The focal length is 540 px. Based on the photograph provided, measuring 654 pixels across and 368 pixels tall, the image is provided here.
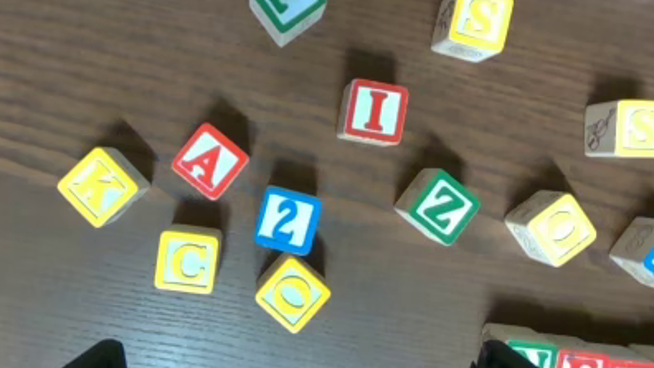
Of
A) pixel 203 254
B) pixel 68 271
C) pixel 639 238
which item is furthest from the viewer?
pixel 639 238

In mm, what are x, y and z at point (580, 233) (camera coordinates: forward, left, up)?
(295, -135, -27)

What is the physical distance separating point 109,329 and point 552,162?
0.273m

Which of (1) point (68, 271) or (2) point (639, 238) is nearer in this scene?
(1) point (68, 271)

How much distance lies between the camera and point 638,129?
0.297 metres

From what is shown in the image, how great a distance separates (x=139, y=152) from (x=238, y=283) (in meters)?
0.092

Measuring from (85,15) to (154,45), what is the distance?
41mm

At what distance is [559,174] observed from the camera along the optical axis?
1.063ft

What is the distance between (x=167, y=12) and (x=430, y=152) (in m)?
0.168

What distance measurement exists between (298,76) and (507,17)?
0.379 ft

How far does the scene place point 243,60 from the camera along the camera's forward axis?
0.981 feet

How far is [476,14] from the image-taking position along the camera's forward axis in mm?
283

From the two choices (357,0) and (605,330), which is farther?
(605,330)

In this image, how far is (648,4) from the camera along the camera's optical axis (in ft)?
1.072

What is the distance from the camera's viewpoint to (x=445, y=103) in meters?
0.314

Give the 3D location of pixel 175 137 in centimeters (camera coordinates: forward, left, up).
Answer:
(29.6, 8.5, 2.6)

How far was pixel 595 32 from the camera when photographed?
0.323 meters

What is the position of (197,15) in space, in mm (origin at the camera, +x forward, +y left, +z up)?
(295, 73, 94)

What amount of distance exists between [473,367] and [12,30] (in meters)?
0.325

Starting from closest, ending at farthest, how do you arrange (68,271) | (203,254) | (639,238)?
1. (203,254)
2. (68,271)
3. (639,238)

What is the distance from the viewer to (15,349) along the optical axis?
290 mm

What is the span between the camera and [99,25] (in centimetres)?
28.9
